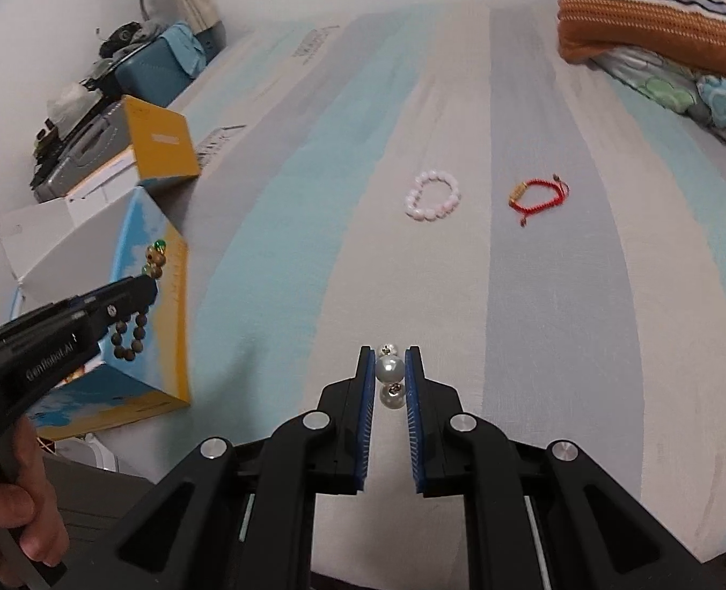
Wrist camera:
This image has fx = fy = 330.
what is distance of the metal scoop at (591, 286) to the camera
not found
From the viewpoint of this shot, is the spot at pixel (418, 401) under 20 cm away? Answer yes or no.
yes
From this vantage point, how far off is the spot at pixel (605, 393)?
around 21.1 cm
